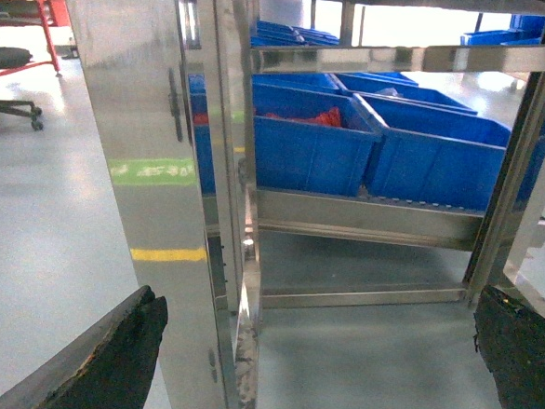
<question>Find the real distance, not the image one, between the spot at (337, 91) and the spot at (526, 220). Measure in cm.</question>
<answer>Roughly 70.6 centimetres in a straight line.</answer>
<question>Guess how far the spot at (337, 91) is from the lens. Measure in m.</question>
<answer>It's about 1.237 metres away.</answer>
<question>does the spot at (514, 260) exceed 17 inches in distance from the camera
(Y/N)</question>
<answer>Y</answer>
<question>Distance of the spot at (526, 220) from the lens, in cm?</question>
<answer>The camera is 75.1 centimetres from the spot at (526, 220).</answer>
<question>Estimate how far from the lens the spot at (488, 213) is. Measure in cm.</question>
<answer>Approximately 84.2 centimetres.</answer>
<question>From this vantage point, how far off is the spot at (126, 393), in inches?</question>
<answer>It's 3.2 inches away.</answer>
